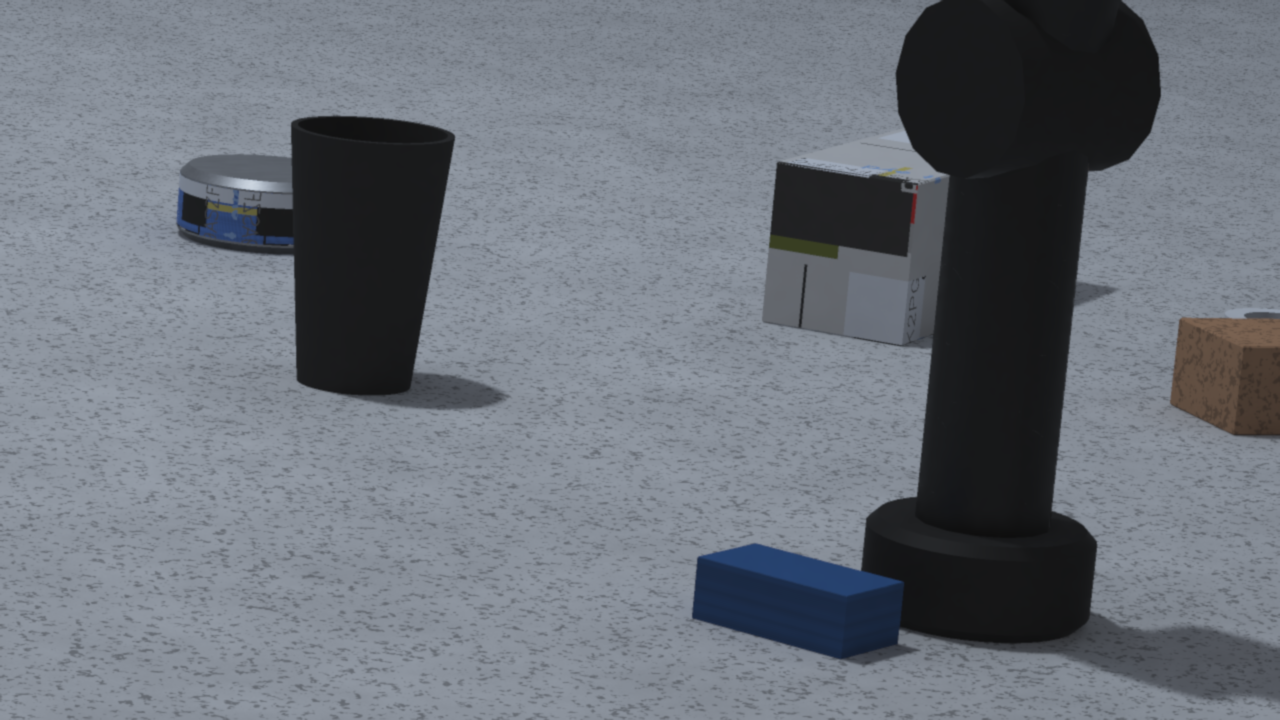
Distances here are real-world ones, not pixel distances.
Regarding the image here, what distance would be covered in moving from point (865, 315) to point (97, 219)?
0.40 metres

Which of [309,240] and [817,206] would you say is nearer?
[309,240]

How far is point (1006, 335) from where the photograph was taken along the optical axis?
5.569 ft

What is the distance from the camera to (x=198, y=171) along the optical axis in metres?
2.32

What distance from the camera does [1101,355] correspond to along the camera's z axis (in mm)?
2249

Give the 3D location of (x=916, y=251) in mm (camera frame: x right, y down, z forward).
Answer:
(127, -50, 2223)

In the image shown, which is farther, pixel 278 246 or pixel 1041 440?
pixel 278 246

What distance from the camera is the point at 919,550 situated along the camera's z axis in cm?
170.3

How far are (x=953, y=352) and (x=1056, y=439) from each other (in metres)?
0.05

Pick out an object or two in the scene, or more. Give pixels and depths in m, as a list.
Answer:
- block (798, 600): 1.672 m
- cup (364, 247): 2.000 m

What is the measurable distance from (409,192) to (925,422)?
0.35 meters

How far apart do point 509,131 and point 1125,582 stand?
1.00 m

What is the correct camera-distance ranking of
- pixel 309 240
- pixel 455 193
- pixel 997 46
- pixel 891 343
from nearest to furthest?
pixel 997 46 → pixel 309 240 → pixel 891 343 → pixel 455 193

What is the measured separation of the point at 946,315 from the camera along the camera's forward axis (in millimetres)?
1708

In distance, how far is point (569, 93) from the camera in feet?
9.58

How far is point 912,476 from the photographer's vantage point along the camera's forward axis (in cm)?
195.9

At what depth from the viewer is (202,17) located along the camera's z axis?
3.11 metres

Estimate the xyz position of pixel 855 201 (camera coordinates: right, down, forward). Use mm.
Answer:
(99, -73, 2226)
